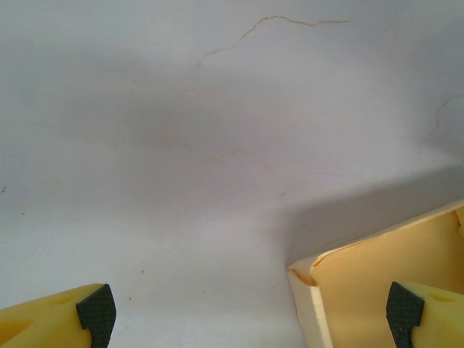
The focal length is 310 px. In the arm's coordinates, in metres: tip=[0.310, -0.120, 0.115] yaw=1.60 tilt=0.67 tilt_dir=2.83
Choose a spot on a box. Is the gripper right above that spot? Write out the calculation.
Box: pixel (441, 249)
Going straight down, the gripper lands at: (210, 269)
Offset right in the picture ~ 0.171 m
Offset up in the picture ~ 0.008 m
Picture right, in the arm's axes = (cos(yaw), sin(yaw)) = (cos(1.60), sin(1.60)) = (-0.029, 1.000)
Picture up, in the arm's axes = (-sin(yaw), cos(yaw)) = (-1.000, -0.029)
Move = offset right * picture right + offset up * picture up = 0.171 * (-0.029, 1.000) + 0.008 * (-1.000, -0.029) = (-0.013, 0.171) m
New position = tip + move = (0.310, -0.120) + (-0.013, 0.171) = (0.297, 0.051) m
Distance to move = sqrt((-0.013)**2 + 0.171**2) = 0.171 m
Lined up (within 0.02 m)? 0.171 >= 0.02, so no
